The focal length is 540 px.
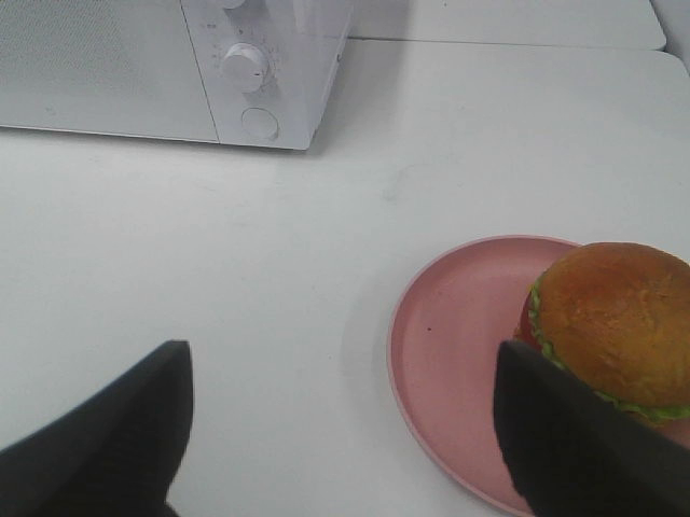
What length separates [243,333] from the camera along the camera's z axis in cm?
41.4

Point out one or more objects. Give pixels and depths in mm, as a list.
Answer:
- pink plate (453, 335): 401 mm
- burger (617, 322): 301 mm

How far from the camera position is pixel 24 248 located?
0.483m

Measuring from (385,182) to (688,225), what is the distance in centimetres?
26.3

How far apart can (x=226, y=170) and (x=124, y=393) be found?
1.523ft

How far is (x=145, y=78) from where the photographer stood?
49.8 centimetres

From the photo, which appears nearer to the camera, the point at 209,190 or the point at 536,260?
the point at 536,260

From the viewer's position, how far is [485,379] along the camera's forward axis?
0.377 meters

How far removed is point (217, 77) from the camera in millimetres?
481

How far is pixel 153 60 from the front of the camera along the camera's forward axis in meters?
0.482

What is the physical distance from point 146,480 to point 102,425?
0.019m

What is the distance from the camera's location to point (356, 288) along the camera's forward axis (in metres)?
0.437

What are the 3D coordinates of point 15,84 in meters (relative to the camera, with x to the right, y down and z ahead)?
(-0.320, -0.150, 0.528)

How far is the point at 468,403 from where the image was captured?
0.365 m

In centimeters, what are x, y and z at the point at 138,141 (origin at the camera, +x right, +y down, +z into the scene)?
(-21.9, -10.3, 57.5)

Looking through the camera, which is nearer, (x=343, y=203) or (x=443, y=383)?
(x=443, y=383)

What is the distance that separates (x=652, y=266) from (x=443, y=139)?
0.920 feet
